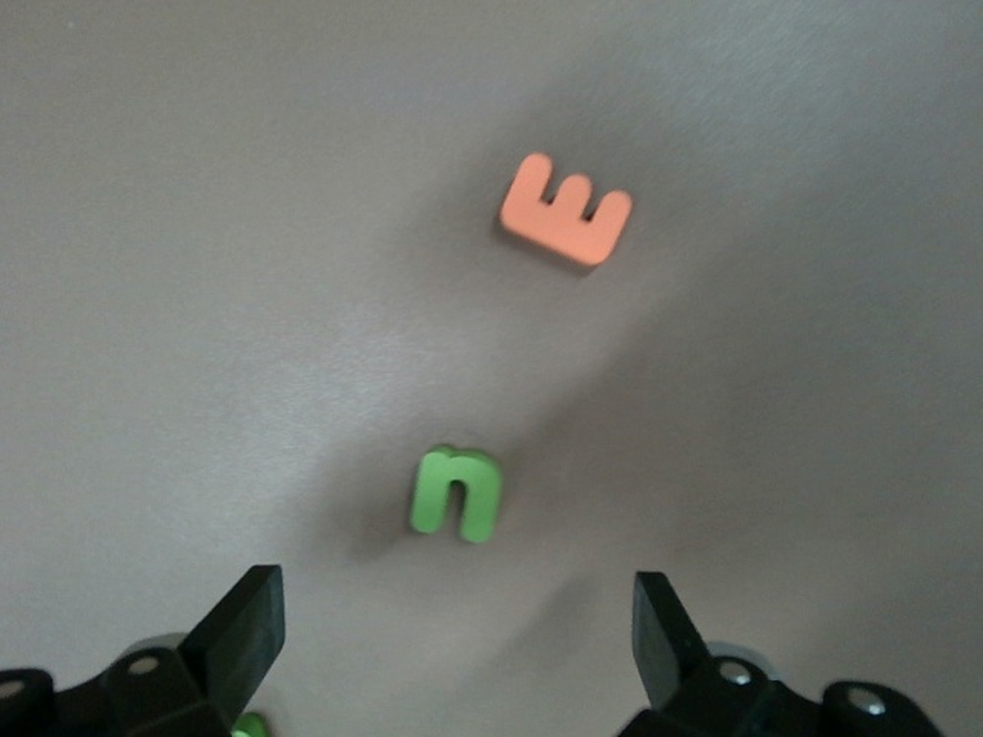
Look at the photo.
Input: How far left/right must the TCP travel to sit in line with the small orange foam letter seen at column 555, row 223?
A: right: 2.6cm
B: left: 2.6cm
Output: A: right: 2.6cm
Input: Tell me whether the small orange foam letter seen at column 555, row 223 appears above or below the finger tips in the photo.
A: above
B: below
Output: A: above
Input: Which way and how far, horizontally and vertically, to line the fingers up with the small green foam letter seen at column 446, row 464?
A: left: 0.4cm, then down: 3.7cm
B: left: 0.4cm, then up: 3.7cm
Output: B: left: 0.4cm, then up: 3.7cm
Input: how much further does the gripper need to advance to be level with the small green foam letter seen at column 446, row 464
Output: 0.7cm
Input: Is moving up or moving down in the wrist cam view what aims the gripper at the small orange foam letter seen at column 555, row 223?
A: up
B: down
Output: A: up
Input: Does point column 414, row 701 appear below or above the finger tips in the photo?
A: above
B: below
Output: B: below
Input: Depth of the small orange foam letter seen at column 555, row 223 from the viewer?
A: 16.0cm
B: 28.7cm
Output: A: 16.0cm
